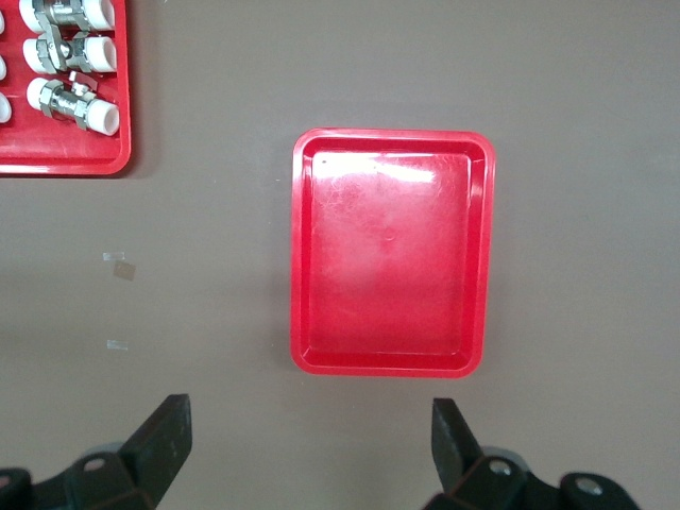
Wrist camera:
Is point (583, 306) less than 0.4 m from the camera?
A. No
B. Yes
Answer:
A
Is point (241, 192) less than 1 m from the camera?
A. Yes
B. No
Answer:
A
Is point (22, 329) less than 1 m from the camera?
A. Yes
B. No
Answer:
A
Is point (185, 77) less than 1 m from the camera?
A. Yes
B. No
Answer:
A
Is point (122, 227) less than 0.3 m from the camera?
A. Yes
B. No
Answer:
B
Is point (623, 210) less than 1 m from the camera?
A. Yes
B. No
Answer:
A
